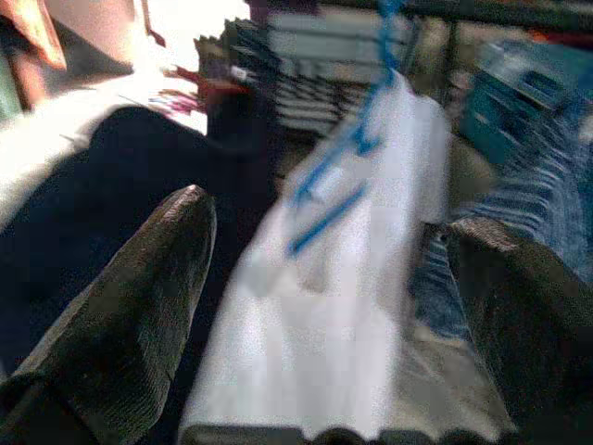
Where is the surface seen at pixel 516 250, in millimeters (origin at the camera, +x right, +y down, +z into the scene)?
(45, 7, 77)

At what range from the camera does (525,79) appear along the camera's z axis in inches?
36.55

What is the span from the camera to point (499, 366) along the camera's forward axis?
0.259 feet

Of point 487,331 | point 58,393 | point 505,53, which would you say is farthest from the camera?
point 505,53

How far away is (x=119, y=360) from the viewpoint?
0.06 metres

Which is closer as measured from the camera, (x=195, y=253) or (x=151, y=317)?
(x=151, y=317)

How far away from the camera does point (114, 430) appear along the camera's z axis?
2.58 inches

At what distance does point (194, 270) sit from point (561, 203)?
1.043 feet

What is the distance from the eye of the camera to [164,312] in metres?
0.07

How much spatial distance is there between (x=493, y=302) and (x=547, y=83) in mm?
1007

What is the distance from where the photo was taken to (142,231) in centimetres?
7.9

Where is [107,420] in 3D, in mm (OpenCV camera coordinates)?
(-32, 34, 64)

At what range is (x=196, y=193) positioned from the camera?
9.6 centimetres

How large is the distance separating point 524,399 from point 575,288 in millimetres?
23

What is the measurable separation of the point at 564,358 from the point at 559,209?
289 millimetres

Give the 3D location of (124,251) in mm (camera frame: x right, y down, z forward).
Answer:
(-34, 6, 73)

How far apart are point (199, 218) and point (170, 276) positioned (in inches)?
0.84

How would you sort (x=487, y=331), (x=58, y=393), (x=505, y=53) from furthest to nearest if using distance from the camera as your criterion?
(x=505, y=53) → (x=487, y=331) → (x=58, y=393)

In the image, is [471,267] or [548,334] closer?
[548,334]

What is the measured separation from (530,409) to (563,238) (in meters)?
0.28

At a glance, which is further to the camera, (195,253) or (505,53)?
(505,53)

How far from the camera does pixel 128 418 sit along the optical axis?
0.07 metres

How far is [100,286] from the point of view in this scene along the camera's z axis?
0.217ft
